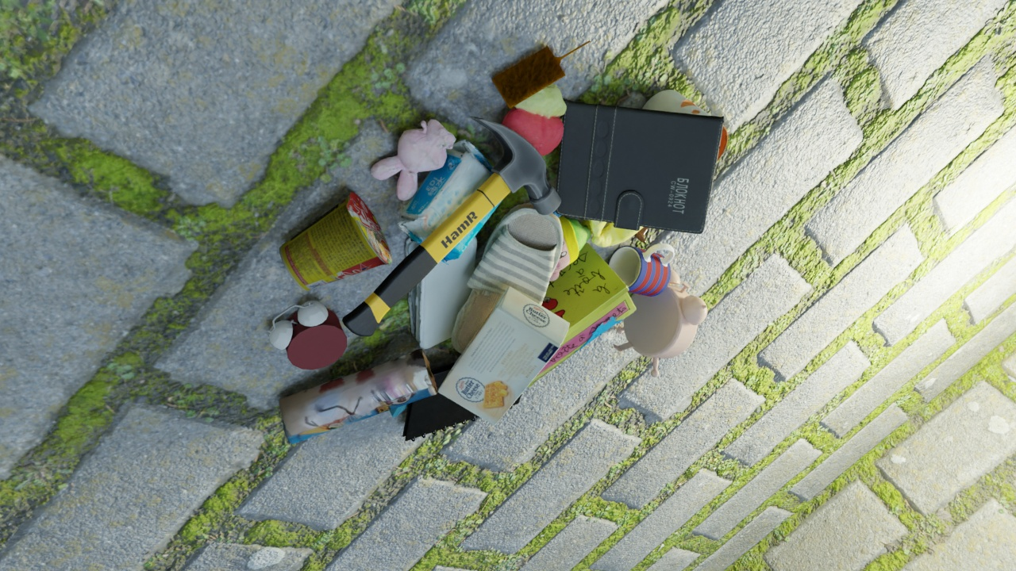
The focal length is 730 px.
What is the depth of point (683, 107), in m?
0.986
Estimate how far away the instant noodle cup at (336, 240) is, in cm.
91.2
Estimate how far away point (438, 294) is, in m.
1.035
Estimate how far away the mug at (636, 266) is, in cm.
120.3
